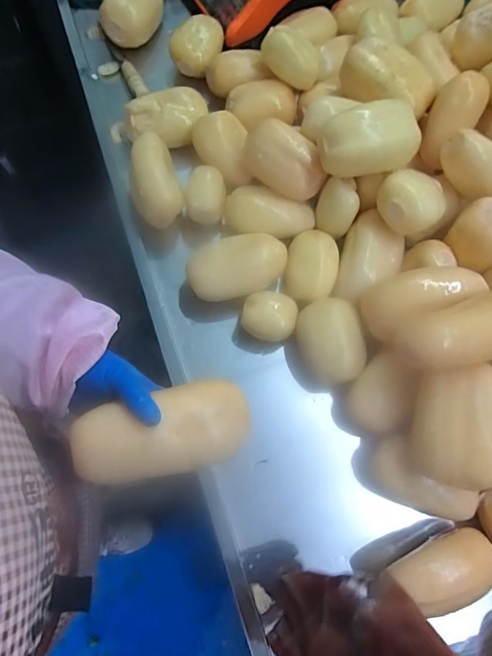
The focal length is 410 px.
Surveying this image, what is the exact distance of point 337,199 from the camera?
0.55 m

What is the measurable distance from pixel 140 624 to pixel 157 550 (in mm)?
174

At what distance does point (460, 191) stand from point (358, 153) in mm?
171

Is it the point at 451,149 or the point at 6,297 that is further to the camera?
the point at 451,149

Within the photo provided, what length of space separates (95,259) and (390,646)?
4.423 ft

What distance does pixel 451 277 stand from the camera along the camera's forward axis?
48.1cm

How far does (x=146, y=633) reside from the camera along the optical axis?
107.3cm

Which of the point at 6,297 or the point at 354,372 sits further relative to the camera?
the point at 354,372

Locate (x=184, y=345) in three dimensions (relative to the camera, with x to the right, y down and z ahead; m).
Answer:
(-0.084, 0.023, 0.566)

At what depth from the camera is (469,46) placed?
22.32 inches

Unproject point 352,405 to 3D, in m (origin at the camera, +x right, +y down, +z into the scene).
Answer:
(0.136, 0.099, 0.528)

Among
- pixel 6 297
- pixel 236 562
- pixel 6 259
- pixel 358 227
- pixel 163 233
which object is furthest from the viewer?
pixel 163 233

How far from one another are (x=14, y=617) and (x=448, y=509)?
46.0 centimetres

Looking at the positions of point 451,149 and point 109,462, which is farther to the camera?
point 451,149

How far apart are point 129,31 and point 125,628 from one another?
133.6 centimetres

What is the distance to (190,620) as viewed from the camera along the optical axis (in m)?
1.09

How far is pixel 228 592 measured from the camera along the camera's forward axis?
1.11m

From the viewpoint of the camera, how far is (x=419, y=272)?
0.49 metres

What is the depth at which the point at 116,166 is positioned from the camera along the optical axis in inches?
25.95

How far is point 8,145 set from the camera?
1147 millimetres

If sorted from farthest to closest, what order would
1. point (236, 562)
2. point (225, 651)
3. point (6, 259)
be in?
1. point (225, 651)
2. point (236, 562)
3. point (6, 259)

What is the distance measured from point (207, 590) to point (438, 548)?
2.849ft

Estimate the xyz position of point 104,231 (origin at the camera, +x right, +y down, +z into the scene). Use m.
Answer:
(-0.473, -0.324, 1.387)
